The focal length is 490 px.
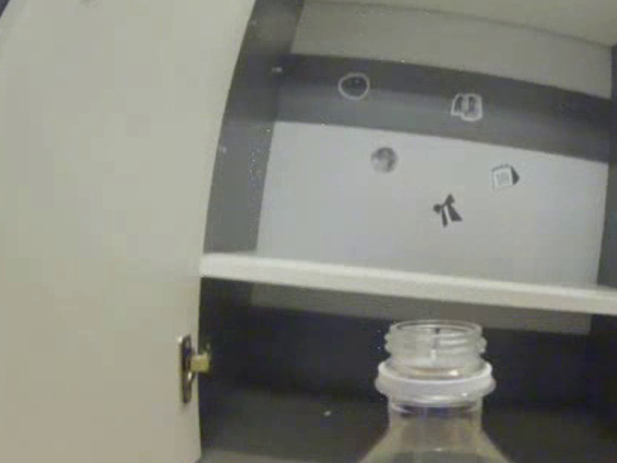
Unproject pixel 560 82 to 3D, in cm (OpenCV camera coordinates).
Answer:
(35.9, -26.5, 61.7)

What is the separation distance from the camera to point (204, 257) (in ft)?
1.353

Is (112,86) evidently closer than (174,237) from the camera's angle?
Yes

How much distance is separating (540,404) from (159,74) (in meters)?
0.598

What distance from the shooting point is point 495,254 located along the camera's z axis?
2.101 ft

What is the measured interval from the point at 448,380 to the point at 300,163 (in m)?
0.591

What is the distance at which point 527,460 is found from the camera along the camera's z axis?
15.04 inches

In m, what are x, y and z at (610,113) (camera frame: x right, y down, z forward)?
(0.440, -0.217, 0.605)

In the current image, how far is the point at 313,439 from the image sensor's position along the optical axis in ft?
1.455

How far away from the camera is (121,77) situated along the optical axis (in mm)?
247

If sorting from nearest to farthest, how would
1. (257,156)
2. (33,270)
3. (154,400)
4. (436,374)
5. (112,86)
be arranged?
(436,374) → (33,270) → (112,86) → (154,400) → (257,156)

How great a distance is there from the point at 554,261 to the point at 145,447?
590mm

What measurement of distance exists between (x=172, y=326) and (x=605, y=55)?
0.726m

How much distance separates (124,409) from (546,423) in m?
0.463

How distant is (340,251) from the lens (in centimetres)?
67.5

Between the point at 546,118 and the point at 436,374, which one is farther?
the point at 546,118

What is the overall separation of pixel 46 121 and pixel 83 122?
0.031 metres

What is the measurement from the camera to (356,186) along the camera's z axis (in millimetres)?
669

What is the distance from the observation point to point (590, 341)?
548mm

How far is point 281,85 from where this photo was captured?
0.666 m

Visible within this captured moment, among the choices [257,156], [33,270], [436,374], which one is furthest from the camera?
[257,156]

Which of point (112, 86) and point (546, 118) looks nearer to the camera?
point (112, 86)

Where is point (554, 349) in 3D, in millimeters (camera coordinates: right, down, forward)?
(322, 175, 559)
